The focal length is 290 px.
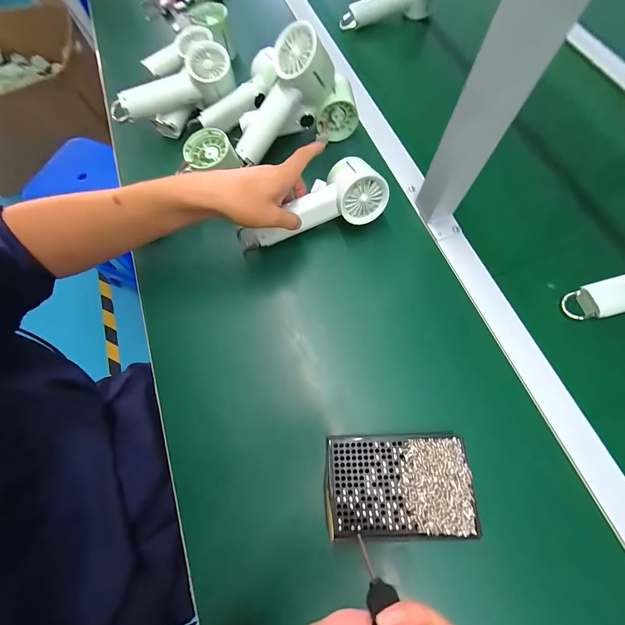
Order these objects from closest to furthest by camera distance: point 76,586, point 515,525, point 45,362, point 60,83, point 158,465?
point 76,586 < point 45,362 < point 158,465 < point 515,525 < point 60,83

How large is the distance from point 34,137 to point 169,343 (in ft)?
3.822

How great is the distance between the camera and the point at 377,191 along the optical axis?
0.355 m

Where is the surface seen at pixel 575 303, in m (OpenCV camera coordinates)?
(0.329, -0.012, 0.361)

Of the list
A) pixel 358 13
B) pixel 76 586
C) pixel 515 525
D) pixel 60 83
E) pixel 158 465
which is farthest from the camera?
pixel 60 83

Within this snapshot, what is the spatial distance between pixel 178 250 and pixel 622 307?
1.936ft

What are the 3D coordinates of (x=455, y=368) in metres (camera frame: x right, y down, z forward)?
(0.246, 0.096, 0.494)

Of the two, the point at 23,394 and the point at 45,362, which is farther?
the point at 45,362

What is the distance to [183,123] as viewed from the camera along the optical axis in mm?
455

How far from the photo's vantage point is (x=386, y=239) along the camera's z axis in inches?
16.04

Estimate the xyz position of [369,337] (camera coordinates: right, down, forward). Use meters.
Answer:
(0.101, 0.044, 0.508)

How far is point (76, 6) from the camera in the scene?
75.7 centimetres

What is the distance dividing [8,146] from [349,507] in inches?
60.78

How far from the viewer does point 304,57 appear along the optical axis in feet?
1.166

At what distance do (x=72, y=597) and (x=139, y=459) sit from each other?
0.128 metres

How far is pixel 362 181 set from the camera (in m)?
0.345

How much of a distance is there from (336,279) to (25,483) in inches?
16.22

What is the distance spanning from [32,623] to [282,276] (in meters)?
0.407

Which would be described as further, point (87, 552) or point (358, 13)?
point (358, 13)

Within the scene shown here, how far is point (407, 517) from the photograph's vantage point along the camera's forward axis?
27.7cm

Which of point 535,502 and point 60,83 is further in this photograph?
point 60,83

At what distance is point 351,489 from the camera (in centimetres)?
28.5

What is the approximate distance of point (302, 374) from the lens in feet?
1.710
